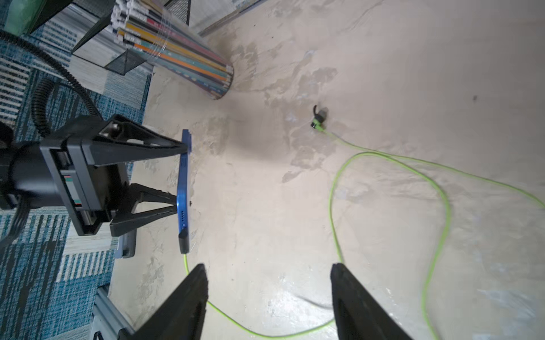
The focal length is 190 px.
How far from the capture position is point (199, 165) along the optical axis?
1.408 feet

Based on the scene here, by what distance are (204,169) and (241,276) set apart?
0.217m

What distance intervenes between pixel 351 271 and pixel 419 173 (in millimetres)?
129

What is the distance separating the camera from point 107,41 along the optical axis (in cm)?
59.3

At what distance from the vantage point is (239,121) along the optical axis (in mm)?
380

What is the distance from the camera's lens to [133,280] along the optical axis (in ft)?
1.671

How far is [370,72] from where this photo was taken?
25.4 cm

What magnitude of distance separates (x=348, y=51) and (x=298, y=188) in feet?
0.655

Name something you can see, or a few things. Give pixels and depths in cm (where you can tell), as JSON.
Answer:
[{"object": "clear cup", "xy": [182, 56]}, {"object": "earbud", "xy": [318, 119], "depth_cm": 27.1}, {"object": "wired earphones", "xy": [330, 203], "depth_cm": 25.4}]

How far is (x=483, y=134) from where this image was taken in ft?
0.606

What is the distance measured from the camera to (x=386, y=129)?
0.760 feet

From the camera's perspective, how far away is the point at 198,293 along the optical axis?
0.084 metres

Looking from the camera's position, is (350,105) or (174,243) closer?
(350,105)

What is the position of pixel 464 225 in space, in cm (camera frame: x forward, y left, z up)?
(18.1, -18.6, -5.0)

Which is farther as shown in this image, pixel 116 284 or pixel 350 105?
pixel 116 284

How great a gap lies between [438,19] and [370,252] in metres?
0.265

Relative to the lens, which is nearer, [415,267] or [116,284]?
[415,267]

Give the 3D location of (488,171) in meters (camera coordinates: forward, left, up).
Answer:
(0.179, -0.205, -0.002)
